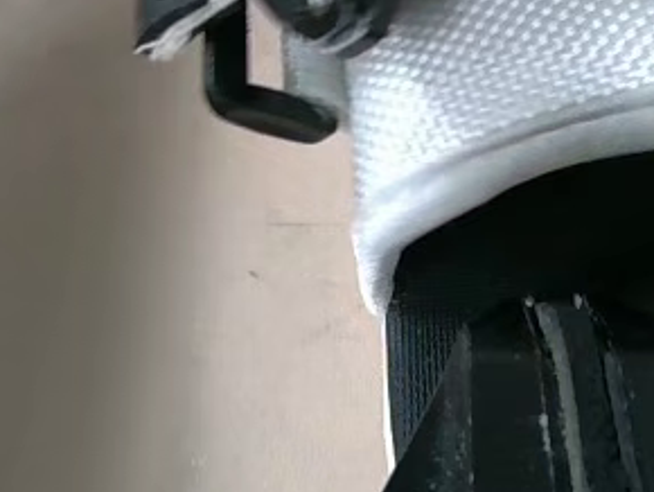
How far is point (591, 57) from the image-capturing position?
0.081 metres

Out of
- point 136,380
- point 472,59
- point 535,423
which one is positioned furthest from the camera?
point 136,380

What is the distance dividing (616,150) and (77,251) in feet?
0.373

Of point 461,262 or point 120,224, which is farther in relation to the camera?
point 120,224

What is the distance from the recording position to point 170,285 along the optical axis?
0.509ft

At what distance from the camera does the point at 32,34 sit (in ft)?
0.689

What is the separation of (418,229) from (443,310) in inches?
0.69

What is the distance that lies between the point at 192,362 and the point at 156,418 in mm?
10

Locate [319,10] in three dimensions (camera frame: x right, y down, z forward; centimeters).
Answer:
(-0.1, -2.1, 7.9)

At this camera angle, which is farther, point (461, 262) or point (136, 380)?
point (136, 380)

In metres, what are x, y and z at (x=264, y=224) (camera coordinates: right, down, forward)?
(-0.010, -0.004, 0.154)

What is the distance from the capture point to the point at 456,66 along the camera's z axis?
0.279 feet

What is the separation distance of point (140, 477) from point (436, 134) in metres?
0.079

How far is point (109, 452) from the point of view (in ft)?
0.467

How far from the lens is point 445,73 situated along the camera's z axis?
0.085 meters

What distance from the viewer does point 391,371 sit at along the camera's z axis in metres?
0.104

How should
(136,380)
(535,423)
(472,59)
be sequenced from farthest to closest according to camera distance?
(136,380), (472,59), (535,423)

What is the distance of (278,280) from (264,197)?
18mm

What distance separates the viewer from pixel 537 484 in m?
0.060

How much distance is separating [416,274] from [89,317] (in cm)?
7.3

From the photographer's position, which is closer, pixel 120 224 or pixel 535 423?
pixel 535 423

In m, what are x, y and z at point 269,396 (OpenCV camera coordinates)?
(-0.008, 0.022, 0.136)

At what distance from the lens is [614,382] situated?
0.067 metres
